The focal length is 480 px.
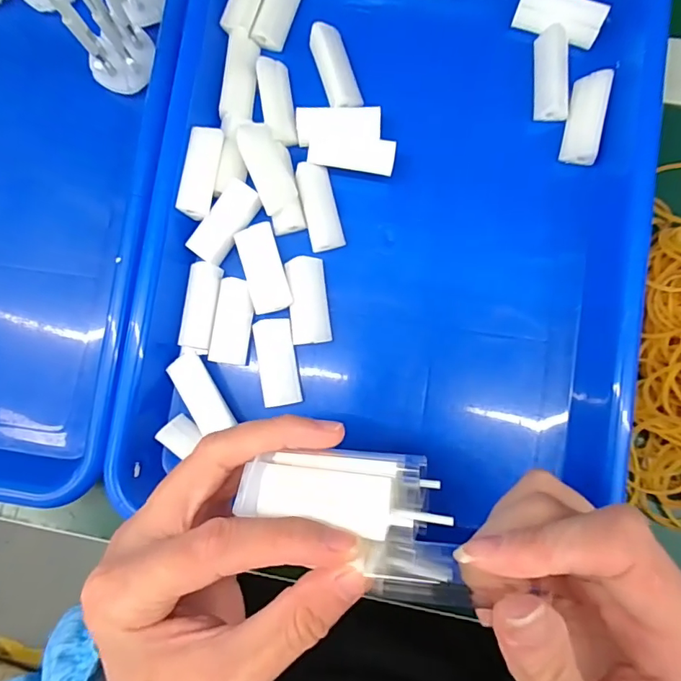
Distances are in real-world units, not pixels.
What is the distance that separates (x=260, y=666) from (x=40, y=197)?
0.271 metres

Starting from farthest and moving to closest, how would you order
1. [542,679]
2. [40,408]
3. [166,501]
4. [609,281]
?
[40,408]
[609,281]
[166,501]
[542,679]

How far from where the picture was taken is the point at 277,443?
0.172 metres

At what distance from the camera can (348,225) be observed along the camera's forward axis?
26.4 cm

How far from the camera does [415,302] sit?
0.262 metres

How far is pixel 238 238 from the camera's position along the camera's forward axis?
25.6 centimetres

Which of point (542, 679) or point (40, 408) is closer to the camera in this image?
point (542, 679)

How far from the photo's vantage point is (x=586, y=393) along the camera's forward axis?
0.245m

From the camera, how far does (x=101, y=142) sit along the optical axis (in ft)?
0.918

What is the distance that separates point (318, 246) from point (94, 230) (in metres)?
0.133

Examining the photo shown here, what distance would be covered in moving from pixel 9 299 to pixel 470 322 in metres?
0.261

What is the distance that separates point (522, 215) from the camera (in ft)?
0.859

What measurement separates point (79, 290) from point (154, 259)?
63 millimetres

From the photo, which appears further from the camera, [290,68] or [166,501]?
[290,68]

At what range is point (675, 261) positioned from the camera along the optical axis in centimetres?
24.6

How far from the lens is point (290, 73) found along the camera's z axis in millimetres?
272

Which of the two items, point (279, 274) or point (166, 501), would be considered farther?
point (279, 274)

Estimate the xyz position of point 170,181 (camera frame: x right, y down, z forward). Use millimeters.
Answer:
(-88, -83, 248)

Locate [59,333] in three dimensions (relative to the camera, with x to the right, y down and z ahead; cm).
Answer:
(-15.9, -0.4, 27.0)

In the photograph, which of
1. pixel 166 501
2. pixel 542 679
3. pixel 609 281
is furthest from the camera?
pixel 609 281

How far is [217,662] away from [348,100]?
10.33 inches

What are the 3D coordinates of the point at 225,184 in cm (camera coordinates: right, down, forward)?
(-6.1, -8.3, 25.5)

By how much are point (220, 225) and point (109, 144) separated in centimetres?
9.4
